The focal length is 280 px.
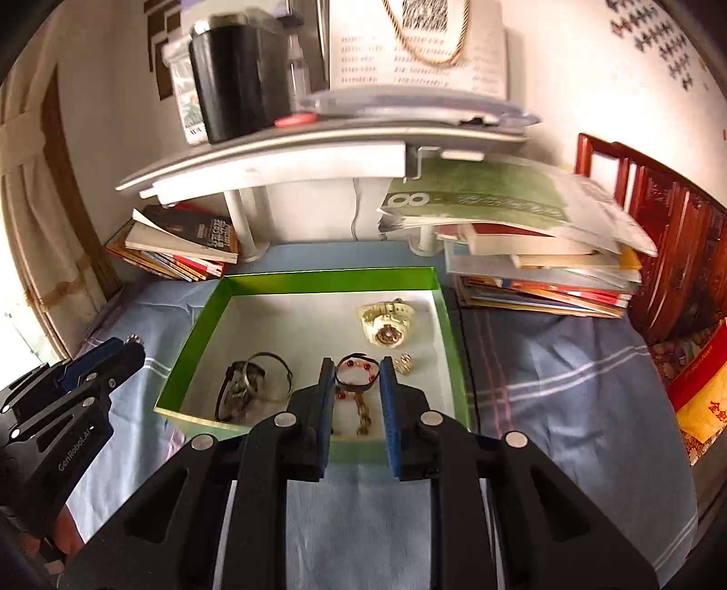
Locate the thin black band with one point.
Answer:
(358,385)

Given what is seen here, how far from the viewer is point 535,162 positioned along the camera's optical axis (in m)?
0.342

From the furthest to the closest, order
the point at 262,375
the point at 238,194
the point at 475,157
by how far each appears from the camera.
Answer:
the point at 238,194
the point at 262,375
the point at 475,157

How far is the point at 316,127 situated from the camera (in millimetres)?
207

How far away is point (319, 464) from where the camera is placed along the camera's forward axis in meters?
0.066

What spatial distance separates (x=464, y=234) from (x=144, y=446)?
46.5cm

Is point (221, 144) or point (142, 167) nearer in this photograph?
point (221, 144)

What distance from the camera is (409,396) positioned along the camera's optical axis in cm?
9.2

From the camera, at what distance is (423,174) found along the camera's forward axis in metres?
0.311

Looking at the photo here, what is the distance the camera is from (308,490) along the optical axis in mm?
207

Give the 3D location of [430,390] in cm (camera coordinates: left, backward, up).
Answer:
(-7.5, -27.9, -10.0)

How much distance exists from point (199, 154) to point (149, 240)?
0.265 m

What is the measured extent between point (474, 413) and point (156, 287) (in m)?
0.590

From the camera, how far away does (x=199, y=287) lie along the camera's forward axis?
1.462ft

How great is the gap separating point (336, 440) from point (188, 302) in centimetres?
38.3

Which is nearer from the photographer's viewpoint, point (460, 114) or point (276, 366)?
point (460, 114)

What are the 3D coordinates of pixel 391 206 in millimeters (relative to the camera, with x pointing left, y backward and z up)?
(-32, -265, 88)

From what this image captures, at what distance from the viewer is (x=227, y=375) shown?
0.913 feet
